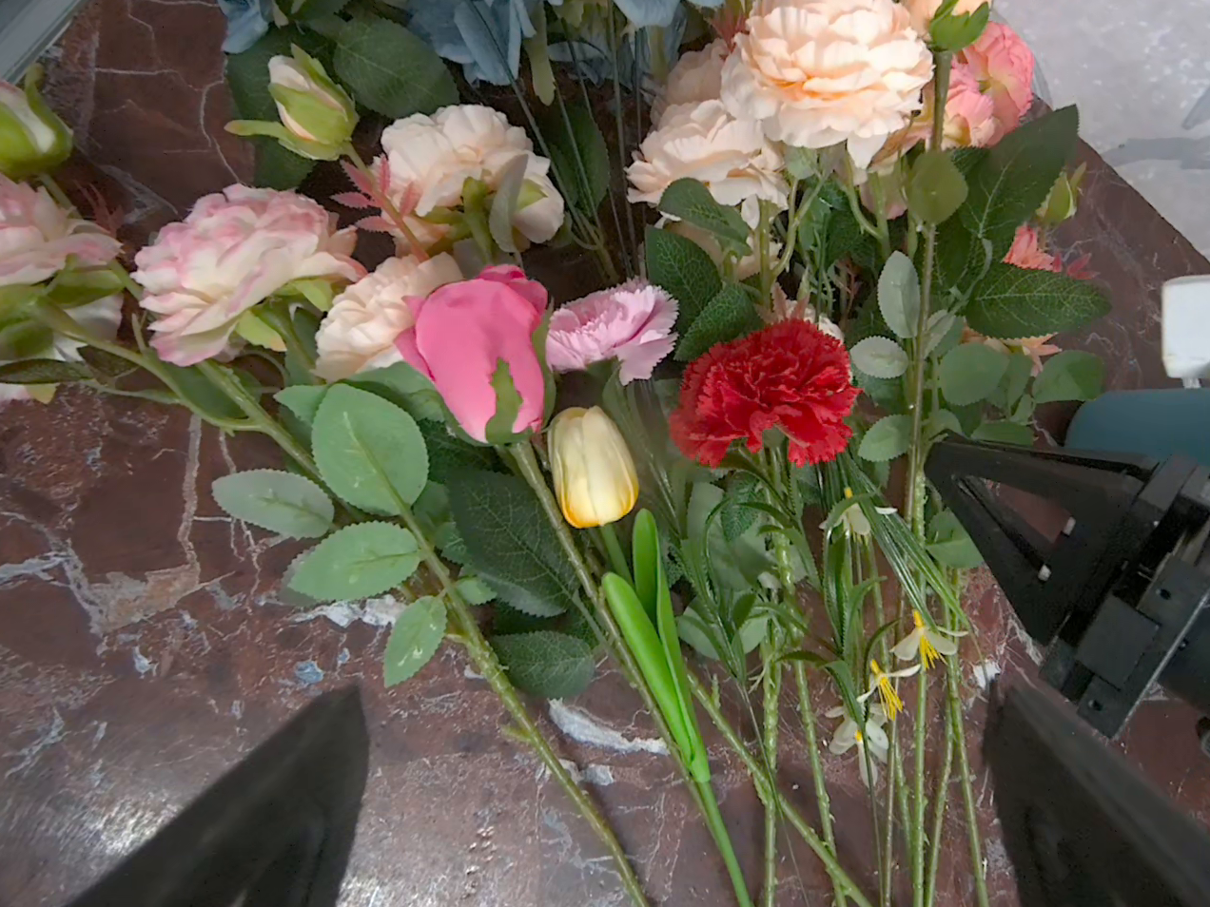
A point one quarter of the way from the deep pink rosebud toward the red carnation lies on which side of the deep pink rosebud, left or right? right
With only rightward moves allowed in the camera's view, which of the deep pink rosebud or the red carnation should be moved to close the gap between them? the deep pink rosebud
